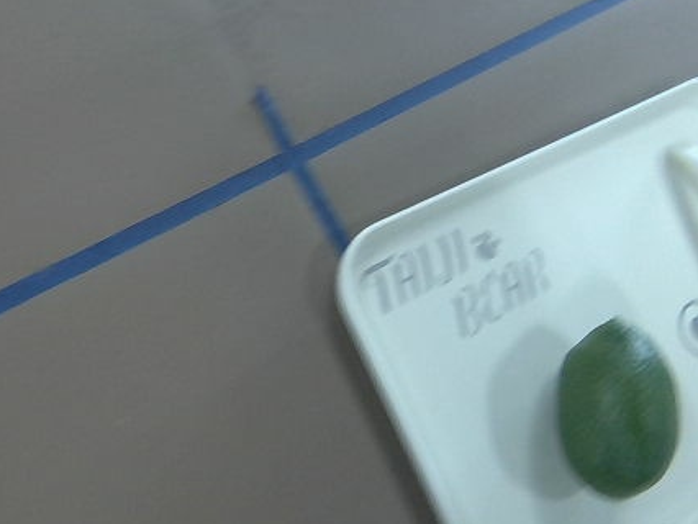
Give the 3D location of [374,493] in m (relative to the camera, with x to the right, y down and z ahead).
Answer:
(0.012, 0.110, 0.361)

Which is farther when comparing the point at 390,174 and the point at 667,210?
the point at 667,210

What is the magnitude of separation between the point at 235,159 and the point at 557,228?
0.187 meters

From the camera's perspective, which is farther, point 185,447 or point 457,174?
point 457,174

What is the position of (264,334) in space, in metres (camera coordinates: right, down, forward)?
(-0.040, 0.035, 0.360)

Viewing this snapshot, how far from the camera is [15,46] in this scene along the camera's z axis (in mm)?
350

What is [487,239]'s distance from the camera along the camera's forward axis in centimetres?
41.9

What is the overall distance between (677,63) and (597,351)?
23.1cm

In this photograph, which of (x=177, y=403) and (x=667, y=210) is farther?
(x=667, y=210)

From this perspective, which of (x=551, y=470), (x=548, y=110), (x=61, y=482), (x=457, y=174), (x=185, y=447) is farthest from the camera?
(x=548, y=110)

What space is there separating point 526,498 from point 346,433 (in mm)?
100

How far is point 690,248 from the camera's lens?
18.62 inches

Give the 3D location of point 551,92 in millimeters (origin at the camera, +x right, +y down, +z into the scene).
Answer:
(119, -100, 466)

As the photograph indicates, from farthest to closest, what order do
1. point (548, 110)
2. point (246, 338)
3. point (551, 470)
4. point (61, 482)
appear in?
point (548, 110) → point (551, 470) → point (246, 338) → point (61, 482)

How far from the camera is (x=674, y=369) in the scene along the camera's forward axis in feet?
1.456

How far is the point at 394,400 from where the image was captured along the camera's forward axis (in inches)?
14.47

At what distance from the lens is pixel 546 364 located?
413 millimetres

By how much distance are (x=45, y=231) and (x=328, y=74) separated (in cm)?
17.1

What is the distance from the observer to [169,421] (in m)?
0.333

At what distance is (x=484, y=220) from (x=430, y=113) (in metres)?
0.066

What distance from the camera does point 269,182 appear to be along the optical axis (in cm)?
38.2

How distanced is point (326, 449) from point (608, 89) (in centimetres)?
28.6

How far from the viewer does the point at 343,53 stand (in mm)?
418
